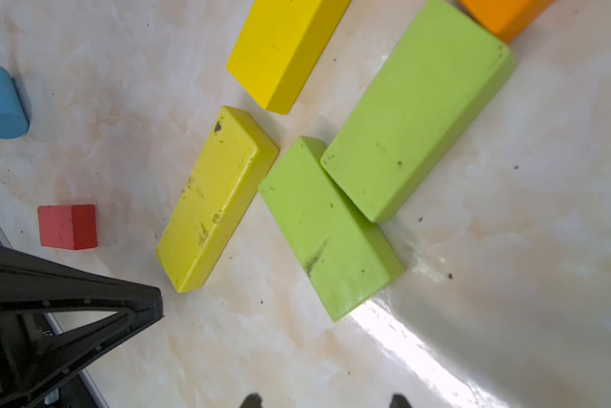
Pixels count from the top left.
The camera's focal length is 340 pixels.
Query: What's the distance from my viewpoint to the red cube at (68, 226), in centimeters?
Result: 24.1 centimeters from the camera.
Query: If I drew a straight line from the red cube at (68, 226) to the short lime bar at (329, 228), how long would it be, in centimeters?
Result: Best guess: 22.0 centimeters.
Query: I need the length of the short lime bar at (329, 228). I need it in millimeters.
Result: Estimated 60 millimeters.
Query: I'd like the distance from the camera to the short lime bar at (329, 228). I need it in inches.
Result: Estimated at 4.9 inches.
